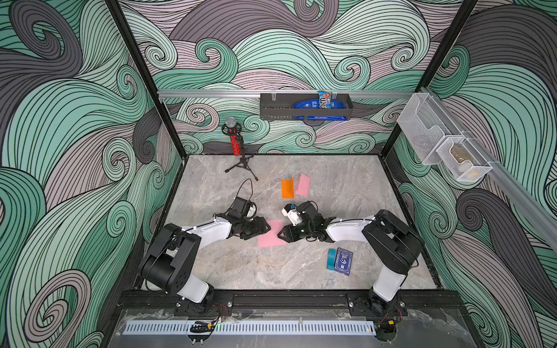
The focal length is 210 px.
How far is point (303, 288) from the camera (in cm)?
79.2
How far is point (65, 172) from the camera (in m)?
0.569
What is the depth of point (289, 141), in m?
1.216
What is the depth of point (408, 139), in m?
0.895
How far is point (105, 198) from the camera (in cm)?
70.1
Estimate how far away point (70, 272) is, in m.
0.583
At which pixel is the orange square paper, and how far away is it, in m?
(287, 188), 1.077 m
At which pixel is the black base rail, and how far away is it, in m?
(133, 299), 0.768 m
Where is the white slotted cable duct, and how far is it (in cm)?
(132, 327), 70.7 cm
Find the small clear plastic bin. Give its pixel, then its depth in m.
(464, 161), 0.650 m
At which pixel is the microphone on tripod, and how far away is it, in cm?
(231, 128), 100.9 cm
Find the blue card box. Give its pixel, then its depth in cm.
(344, 257), 84.0 cm
